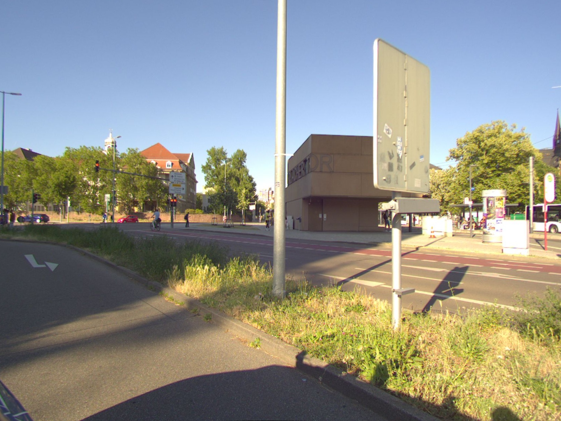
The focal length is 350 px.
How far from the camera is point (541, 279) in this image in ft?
27.7

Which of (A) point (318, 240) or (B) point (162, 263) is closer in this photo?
(B) point (162, 263)

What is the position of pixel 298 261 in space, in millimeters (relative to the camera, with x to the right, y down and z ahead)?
(623, 1700, 11977)

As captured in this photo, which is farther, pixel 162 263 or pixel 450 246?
pixel 450 246

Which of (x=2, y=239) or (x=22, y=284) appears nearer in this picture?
(x=22, y=284)

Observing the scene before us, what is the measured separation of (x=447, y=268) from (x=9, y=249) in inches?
686

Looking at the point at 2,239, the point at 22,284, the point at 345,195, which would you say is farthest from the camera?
the point at 345,195

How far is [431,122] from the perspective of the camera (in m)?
4.50

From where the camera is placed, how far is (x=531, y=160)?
33377 mm

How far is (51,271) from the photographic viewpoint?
925 centimetres

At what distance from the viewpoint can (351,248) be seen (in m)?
16.5

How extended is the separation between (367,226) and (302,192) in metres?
6.76

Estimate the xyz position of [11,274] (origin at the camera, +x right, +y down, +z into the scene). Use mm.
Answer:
(-6884, 1591, 8745)

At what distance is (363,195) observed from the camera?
90.6 feet

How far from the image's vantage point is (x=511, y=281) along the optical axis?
27.0ft

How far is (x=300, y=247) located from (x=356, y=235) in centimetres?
1040

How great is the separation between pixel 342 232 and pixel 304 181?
558 centimetres

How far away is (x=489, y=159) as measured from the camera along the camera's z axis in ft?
223

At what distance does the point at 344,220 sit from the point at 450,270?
2131 cm

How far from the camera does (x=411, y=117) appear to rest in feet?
13.8

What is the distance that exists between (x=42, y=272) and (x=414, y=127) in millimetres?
9514

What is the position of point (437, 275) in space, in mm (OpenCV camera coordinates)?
(3996, 1609, 9024)

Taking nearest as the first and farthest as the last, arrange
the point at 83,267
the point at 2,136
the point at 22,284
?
the point at 22,284, the point at 83,267, the point at 2,136
